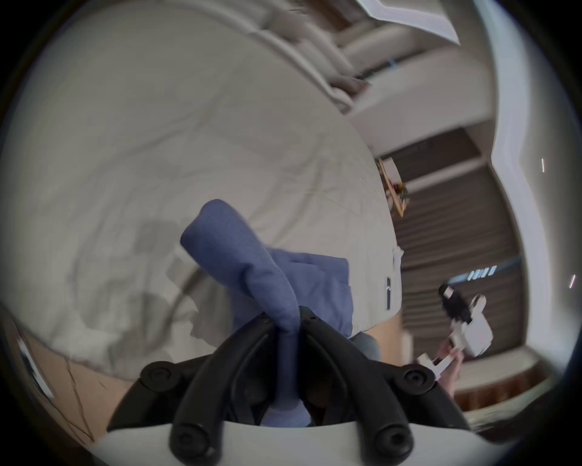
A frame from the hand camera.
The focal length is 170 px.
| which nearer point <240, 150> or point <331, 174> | Point <240, 150> |
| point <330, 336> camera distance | 7.4 cm |
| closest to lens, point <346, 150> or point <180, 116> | Point <180, 116> |
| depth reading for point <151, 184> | 15.8 cm |
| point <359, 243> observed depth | 52.0 cm |
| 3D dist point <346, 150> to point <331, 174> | 28.7 cm |
